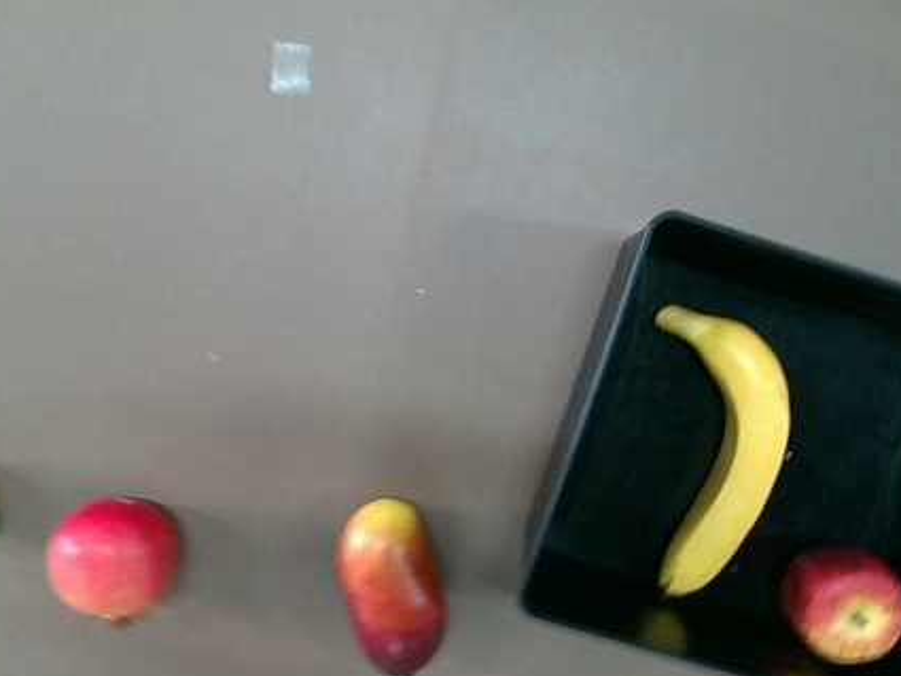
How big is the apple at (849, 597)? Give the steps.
True size: about 7.0 cm
Opposite edges: (806, 641), (885, 562)
Size in the image = sqrt((885 - 806)^2 + (641 - 562)^2) = 112 px
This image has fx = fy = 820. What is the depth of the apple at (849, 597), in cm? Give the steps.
Depth = focal length * true size / size in the image = 820 * 7.0 / 112 = 51.2 cm
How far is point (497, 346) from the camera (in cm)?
54.4
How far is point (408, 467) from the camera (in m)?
0.56
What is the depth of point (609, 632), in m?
0.48
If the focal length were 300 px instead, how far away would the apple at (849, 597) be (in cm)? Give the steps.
Depth = focal length * true size / size in the image = 300 * 7.0 / 112 = 18.8 cm
